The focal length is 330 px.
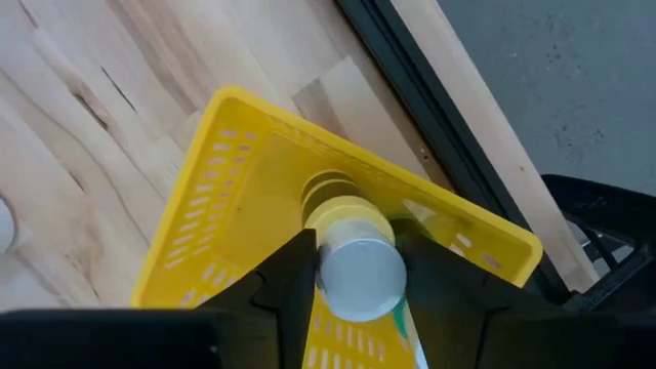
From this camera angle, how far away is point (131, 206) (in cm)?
20.2

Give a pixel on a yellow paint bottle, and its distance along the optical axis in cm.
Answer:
[354,260], 9.0 cm

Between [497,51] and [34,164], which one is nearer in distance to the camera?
[34,164]

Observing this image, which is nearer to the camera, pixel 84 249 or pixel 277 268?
pixel 277 268

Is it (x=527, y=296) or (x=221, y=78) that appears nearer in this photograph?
(x=527, y=296)

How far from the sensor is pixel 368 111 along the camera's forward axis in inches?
7.42

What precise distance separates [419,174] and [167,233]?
0.136 meters

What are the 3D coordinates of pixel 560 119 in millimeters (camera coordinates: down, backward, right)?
(-197, -963, 676)

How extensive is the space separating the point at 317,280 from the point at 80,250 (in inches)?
7.51

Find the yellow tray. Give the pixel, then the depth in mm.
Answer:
(206, 195), 161 mm

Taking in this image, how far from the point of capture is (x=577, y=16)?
92.4 centimetres

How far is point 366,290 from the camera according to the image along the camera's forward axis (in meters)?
0.091

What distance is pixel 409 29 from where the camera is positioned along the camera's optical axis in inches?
6.72

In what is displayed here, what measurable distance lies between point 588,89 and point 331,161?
1.098 meters

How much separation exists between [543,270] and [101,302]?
0.269 meters

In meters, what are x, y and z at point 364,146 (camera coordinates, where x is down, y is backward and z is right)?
(-0.024, -0.192, 0.021)

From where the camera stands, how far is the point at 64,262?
0.209 m

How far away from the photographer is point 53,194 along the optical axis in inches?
7.93

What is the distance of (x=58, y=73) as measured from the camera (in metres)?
0.189
